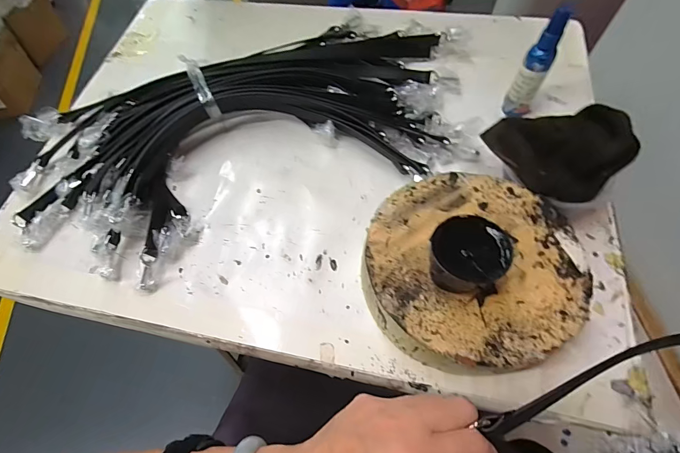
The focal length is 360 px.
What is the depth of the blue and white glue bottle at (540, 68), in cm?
44.3
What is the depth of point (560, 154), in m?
0.360
